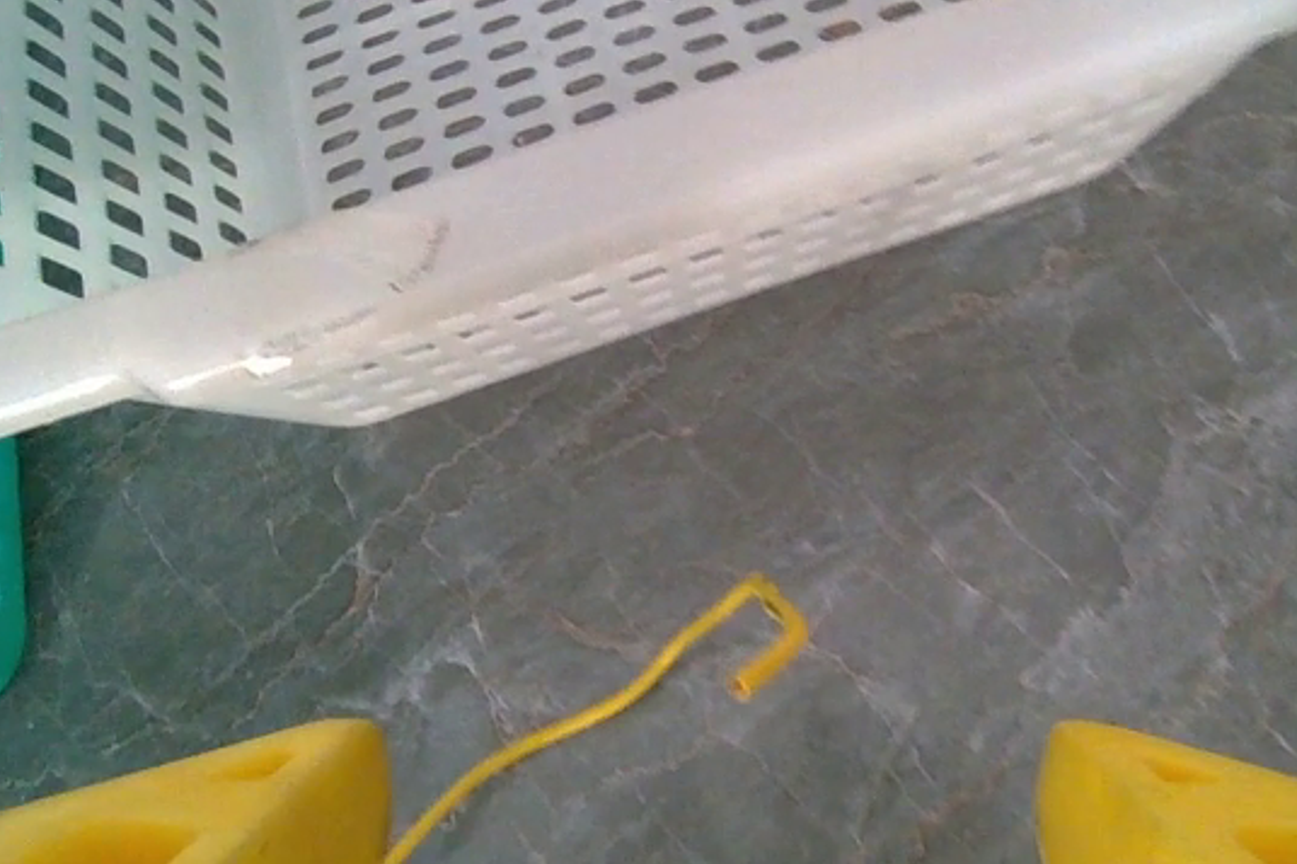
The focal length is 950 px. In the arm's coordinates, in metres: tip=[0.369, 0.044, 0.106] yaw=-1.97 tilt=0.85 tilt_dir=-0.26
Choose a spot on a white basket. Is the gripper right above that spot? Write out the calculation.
White basket: at (332, 129)
Spot straight below the gripper: (792, 781)
Gap right in the picture ~ -0.110 m
Gap up in the picture ~ 0.155 m
Picture right, in the arm's axes = (cos(yaw), sin(yaw)) = (cos(-1.97), sin(-1.97)) = (-0.389, -0.921)
Picture up, in the arm's axes = (-sin(yaw), cos(yaw)) = (0.921, -0.389)
Move = gap right * picture right + gap up * picture up = -0.110 * (-0.389, -0.921) + 0.155 * (0.921, -0.389) = (0.186, 0.041) m
Goal = tip + move = (0.369, 0.044) + (0.186, 0.041) = (0.555, 0.085) m
Distance to move = sqrt(0.186**2 + 0.041**2) = 0.190 m
Lined up (within 0.02 m)? 0.190 >= 0.02, so no
